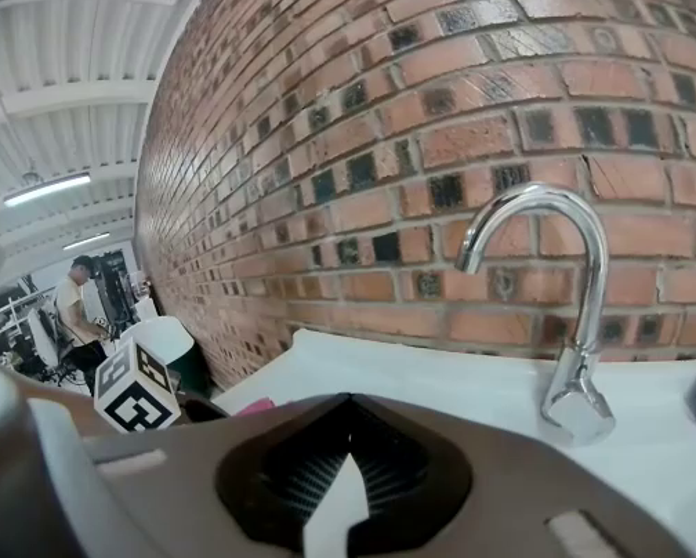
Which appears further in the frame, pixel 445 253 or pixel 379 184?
pixel 379 184

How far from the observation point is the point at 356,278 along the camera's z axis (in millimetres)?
366

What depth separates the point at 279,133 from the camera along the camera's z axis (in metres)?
0.372

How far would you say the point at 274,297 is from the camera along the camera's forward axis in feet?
1.778

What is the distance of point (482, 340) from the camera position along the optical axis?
10.37 inches

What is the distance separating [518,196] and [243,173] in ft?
1.856

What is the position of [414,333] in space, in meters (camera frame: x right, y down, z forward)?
(0.111, 0.090, 0.328)

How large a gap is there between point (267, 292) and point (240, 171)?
1.079 feet

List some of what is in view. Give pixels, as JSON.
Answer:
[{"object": "faucet", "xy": [594, 276]}]

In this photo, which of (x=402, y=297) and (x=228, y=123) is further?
(x=228, y=123)

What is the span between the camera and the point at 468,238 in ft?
0.555

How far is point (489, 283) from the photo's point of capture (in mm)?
242

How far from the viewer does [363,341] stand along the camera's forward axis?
389mm

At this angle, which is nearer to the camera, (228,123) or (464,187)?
(464,187)

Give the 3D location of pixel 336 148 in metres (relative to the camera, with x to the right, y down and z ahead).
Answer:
(-0.019, -0.214, 0.314)

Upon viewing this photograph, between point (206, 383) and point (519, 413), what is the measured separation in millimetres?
2214

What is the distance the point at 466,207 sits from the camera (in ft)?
0.775

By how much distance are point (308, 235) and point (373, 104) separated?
25.2cm
